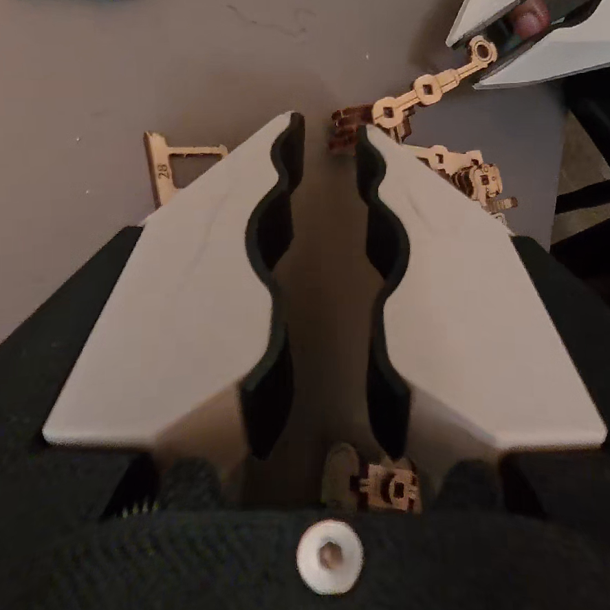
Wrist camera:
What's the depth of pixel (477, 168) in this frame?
17.2 centimetres
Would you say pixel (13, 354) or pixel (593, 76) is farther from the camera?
Pixel (593, 76)
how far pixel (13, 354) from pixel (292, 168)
5.7 centimetres
